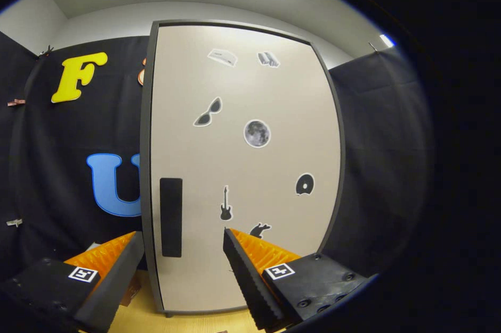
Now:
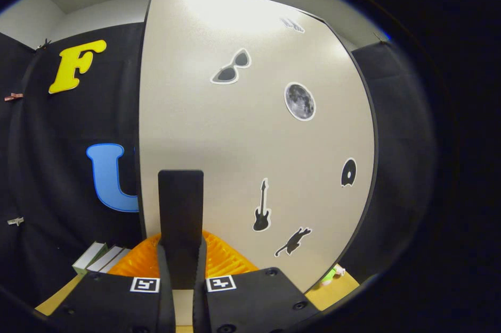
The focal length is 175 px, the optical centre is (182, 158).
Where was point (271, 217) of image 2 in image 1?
[233, 211]
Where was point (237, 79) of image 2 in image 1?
[210, 122]
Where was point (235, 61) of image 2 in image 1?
[210, 109]
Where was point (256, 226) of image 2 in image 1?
[222, 217]
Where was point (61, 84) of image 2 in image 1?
[63, 95]
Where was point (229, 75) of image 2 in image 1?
[205, 120]
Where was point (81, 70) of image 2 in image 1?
[83, 82]
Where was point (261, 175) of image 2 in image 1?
[227, 186]
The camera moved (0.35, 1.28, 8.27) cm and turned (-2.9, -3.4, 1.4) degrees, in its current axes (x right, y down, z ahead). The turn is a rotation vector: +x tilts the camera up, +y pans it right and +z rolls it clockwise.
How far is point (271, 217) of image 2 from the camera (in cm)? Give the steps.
In image 1: (233, 211)
Lens distortion: too large to triangulate
Depth: about 15.5 cm
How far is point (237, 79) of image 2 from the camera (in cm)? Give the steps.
In image 1: (210, 122)
Lens distortion: too large to triangulate
Depth: about 14.8 cm
